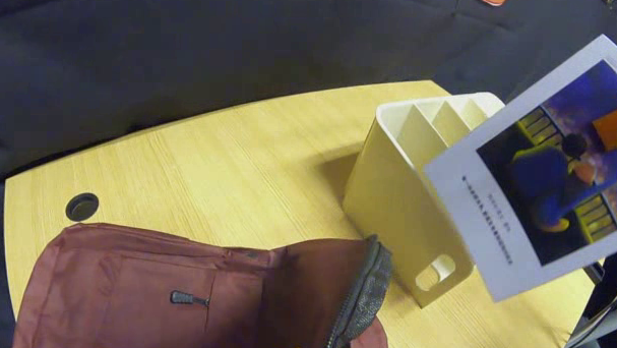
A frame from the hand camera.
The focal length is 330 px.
* **distance between pixel (404, 243) and the maroon schoolbag near (134, 333):** 305 mm.
* **distance between the wooden tabletop near (226, 170) and pixel (346, 129):** 251 mm.
* **distance between pixel (340, 37) and pixel (359, 71):** 156 mm.
* **distance between pixel (138, 160) and pixel (203, 30):** 233 mm.
* **pixel (404, 243) z distance from camera:** 356 mm.
* **foreground pick, the maroon schoolbag near (134, 333) vs pixel (138, 160):** The maroon schoolbag near (134, 333).
* **more distant of the wooden tabletop near (226, 170) / pixel (340, 37):** Pixel (340, 37).
* **pixel (203, 30) camera depth:** 384 mm.
